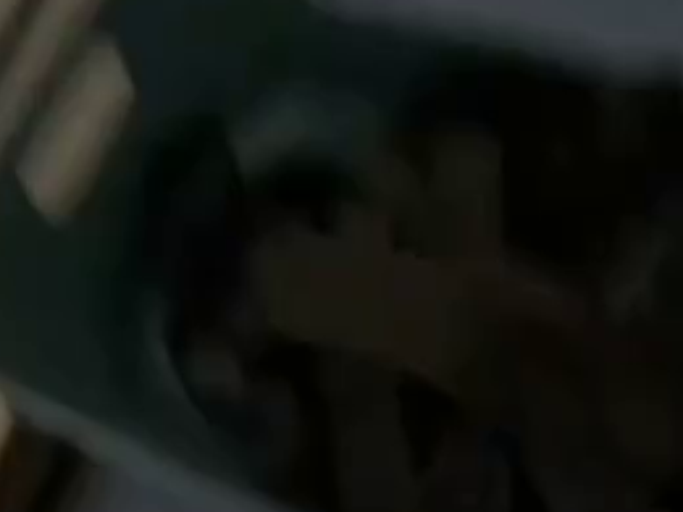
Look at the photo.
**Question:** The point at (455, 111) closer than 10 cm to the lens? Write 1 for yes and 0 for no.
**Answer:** 0

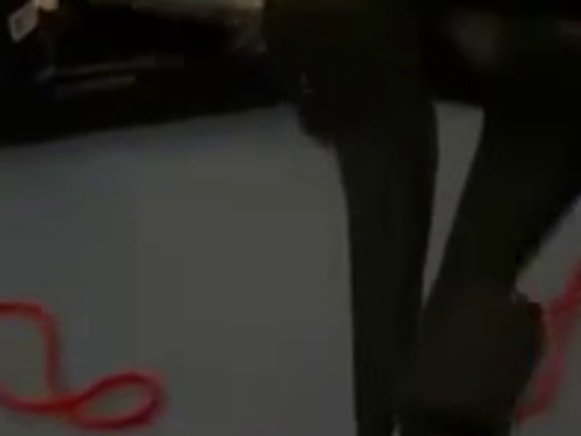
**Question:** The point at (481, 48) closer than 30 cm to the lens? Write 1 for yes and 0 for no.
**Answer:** 1

